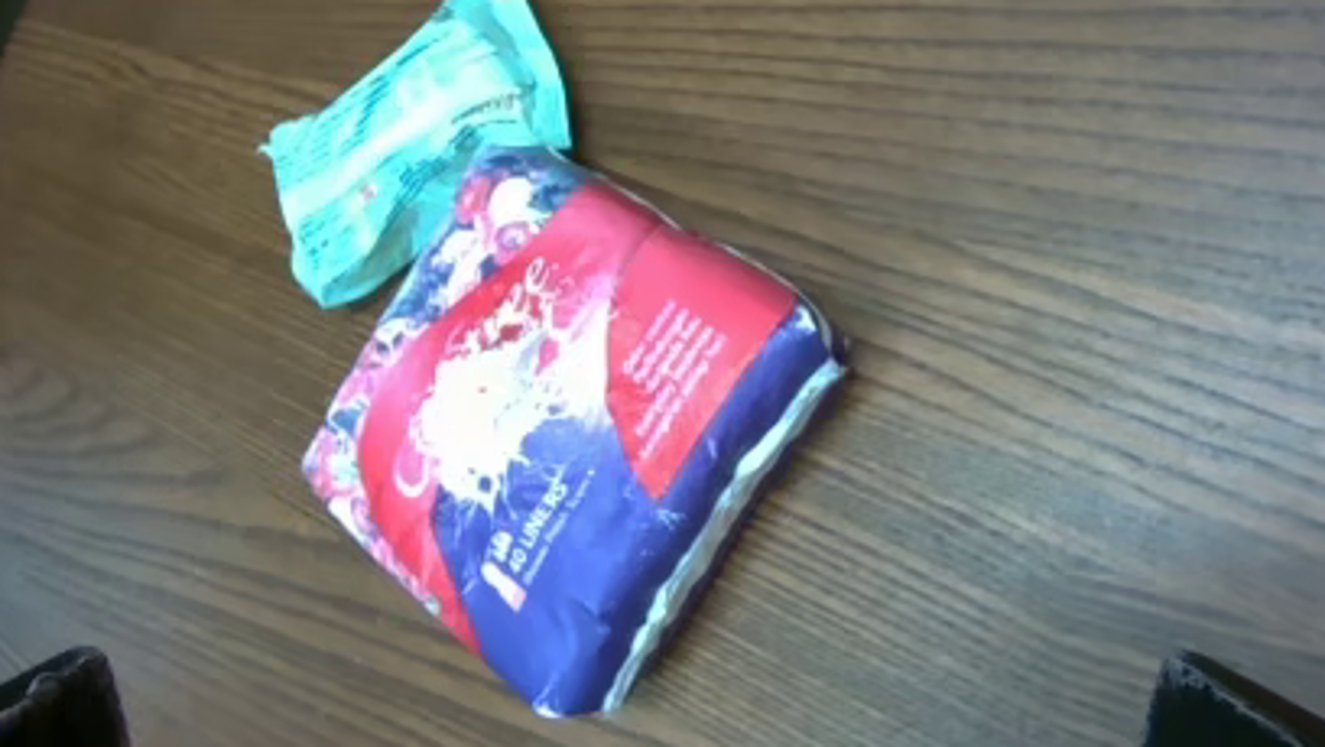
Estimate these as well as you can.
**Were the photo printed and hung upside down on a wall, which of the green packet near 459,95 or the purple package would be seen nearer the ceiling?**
the purple package

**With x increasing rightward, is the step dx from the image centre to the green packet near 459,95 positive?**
no

